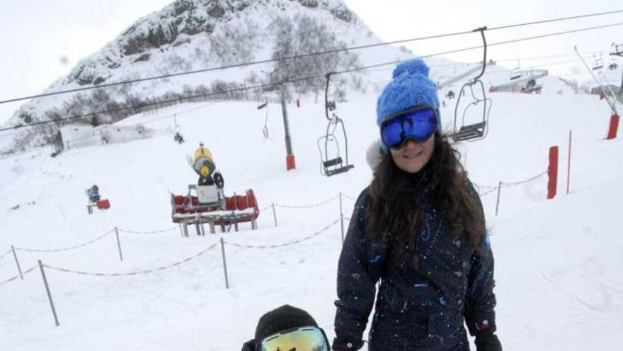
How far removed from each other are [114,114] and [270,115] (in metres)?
31.4

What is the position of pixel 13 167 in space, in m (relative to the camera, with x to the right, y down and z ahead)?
(-29.22, -0.76, 35.50)

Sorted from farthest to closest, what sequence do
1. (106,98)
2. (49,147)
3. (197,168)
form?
(106,98)
(49,147)
(197,168)

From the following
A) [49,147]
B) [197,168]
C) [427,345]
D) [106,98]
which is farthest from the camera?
[106,98]

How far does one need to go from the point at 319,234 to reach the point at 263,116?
24041 millimetres

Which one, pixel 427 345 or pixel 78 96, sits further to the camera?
pixel 78 96

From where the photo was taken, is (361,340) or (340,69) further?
(340,69)

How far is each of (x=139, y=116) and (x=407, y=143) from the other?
4840cm

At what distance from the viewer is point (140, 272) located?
6305mm

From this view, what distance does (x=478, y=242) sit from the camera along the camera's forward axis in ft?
5.73

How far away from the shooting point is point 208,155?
11078 mm

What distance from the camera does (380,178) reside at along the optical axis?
5.74 feet

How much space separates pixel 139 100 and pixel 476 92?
164 ft

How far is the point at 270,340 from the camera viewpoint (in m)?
1.71

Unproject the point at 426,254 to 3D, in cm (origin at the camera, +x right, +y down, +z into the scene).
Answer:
(53, 36, 167)

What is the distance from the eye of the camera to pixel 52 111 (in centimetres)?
6369

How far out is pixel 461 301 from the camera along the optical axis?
1.74 metres

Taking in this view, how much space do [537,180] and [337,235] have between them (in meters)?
6.99

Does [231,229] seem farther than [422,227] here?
Yes

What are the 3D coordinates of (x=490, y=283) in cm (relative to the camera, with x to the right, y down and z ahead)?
(90, 55, 183)

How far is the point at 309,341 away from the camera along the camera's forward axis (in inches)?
67.9

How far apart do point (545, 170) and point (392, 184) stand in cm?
1321

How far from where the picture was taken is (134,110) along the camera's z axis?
4916cm
